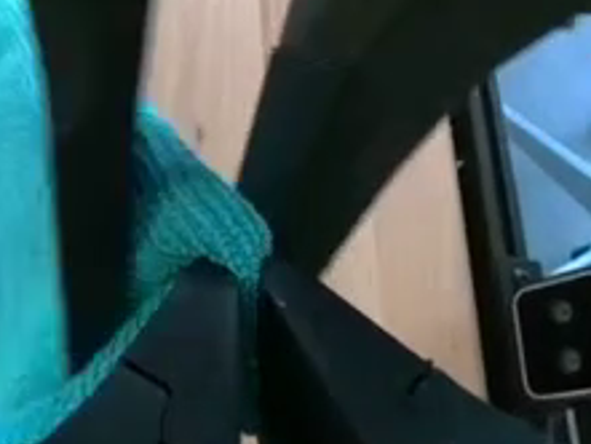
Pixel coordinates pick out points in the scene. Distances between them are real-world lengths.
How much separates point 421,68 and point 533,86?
5.627 ft

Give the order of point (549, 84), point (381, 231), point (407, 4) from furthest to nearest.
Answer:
point (549, 84) > point (381, 231) > point (407, 4)

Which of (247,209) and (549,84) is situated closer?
(247,209)

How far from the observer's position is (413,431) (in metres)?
0.067

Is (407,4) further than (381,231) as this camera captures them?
No

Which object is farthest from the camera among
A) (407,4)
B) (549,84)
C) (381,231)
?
(549,84)

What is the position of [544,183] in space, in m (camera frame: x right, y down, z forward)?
(0.435, -0.073, 1.624)

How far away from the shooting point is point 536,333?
0.349 metres

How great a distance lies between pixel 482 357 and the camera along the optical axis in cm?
36.4

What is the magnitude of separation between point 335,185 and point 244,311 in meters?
0.032

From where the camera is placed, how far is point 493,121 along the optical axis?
0.410m

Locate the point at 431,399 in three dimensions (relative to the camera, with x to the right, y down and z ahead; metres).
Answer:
(0.010, 0.014, 0.073)

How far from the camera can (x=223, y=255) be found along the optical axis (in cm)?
10.6

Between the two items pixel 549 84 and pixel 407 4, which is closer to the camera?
pixel 407 4

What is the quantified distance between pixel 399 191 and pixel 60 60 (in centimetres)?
27.7

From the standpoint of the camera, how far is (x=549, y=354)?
0.343m

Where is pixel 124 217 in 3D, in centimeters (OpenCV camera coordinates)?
(-2.3, -0.1, 11.2)

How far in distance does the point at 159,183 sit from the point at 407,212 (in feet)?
0.866

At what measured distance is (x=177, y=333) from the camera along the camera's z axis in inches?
3.26

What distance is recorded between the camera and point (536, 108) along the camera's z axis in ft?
5.695

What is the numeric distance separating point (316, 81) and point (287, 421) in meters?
0.056

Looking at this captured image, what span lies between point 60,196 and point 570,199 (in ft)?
5.251

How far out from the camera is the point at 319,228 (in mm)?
121
